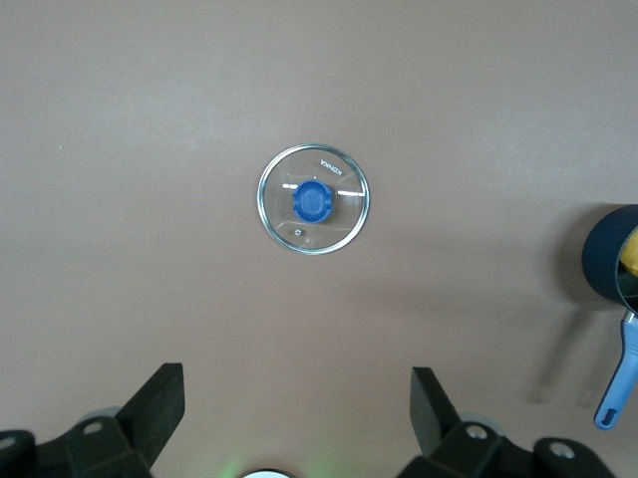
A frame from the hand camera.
Is the blue knob at (311,196) positioned less than 20 centimeters from the arm's fingertips? (yes/no)
Answer:
No.
